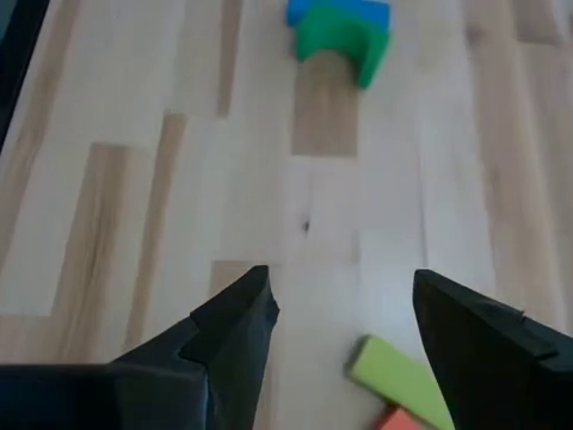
Checking: how far is the surface at (196,164) from my camera right now, in cm? Digits only.
Answer: 25.7
is the surface at (402,106) further away than 60 centimetres from cam
Answer: No
Camera distance of the surface at (16,68), in cm? Digits only.
Answer: 27.5
How far does the camera sit from the surface at (494,54), in cm? Digits only.
Answer: 29.3
closer to camera: the surface at (135,29) or the surface at (468,400)?
Answer: surface at (468,400)
Is the surface at (386,387) less than 11 centimetres from the camera?
Answer: No
What's the spatial distance between the surface at (135,29) and the surface at (402,106), in cm? Digits only.
Answer: 20.5
